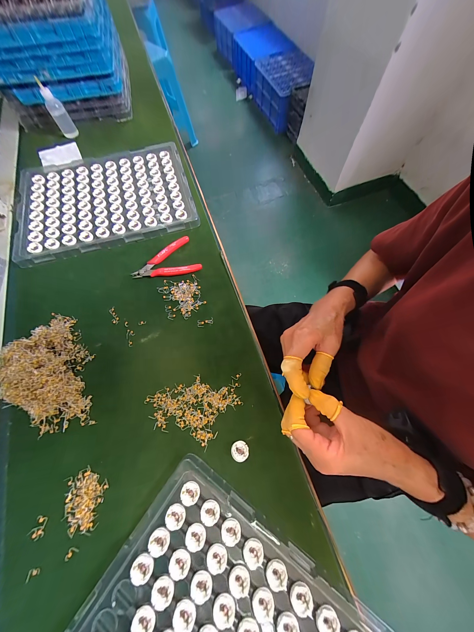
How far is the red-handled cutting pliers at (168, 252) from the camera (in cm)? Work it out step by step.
Edge pixels: (131, 275), (202, 266)
True span parallel to the image plane: about 13.3 cm
Span in the image = sqrt((202 - 131)^2 + (275 - 266)^2) = 72 px
Focal length: about 200 px
Depth = focal length * true span / span in the image = 200 * 13.3 / 72 = 36.9 cm
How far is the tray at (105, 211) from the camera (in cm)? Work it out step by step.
Edge pixels: (16, 221), (188, 182)
True span parallel to the image plane: about 37.7 cm
Span in the image = sqrt((188 - 16)^2 + (221 - 182)^2) = 176 px
Depth = focal length * true span / span in the image = 200 * 37.7 / 176 = 42.8 cm
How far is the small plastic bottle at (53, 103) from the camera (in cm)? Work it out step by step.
Edge pixels: (35, 76), (74, 138)
True span parallel to the image plane: about 17.4 cm
Span in the image = sqrt((74 - 35)^2 + (138 - 76)^2) = 73 px
Depth = focal length * true span / span in the image = 200 * 17.4 / 73 = 47.7 cm
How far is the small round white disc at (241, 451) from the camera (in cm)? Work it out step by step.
Edge pixels: (239, 440), (239, 463)
True span parallel to the image plane: about 3.1 cm
Span in the image = 463 - 440 = 23 px
Depth = focal length * true span / span in the image = 200 * 3.1 / 23 = 27.0 cm
